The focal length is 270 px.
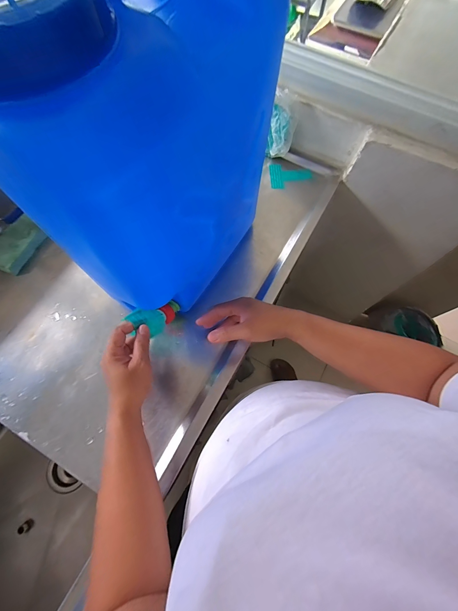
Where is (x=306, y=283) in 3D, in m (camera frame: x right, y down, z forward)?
(0.290, -0.080, 1.023)

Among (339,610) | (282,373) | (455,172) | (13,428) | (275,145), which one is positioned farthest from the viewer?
(282,373)

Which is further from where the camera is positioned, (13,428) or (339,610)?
(13,428)

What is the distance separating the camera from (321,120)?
1.883 ft

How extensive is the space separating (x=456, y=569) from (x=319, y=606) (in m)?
0.071

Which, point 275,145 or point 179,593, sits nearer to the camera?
point 179,593

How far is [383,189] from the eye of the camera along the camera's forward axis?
1.978ft

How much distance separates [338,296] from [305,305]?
138 millimetres

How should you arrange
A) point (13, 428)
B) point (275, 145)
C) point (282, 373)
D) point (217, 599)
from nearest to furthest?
point (217, 599)
point (13, 428)
point (275, 145)
point (282, 373)

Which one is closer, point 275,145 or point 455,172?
point 455,172

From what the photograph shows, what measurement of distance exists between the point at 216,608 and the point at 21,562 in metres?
0.886

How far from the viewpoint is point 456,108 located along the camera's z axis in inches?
18.82

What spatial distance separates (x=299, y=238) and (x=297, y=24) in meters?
1.981

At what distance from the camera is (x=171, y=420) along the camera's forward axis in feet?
1.513

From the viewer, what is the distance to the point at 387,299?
1.284 meters

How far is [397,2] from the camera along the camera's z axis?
1.120 m

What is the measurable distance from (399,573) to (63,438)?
0.481 m

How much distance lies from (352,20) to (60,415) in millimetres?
1667

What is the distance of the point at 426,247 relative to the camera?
0.664 meters

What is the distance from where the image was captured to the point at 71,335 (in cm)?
50.7

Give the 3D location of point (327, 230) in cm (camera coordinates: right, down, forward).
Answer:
(28.6, -21.6, 79.3)

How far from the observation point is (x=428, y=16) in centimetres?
83.0

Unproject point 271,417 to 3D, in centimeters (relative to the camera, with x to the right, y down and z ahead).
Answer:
(5.0, 13.2, 32.3)
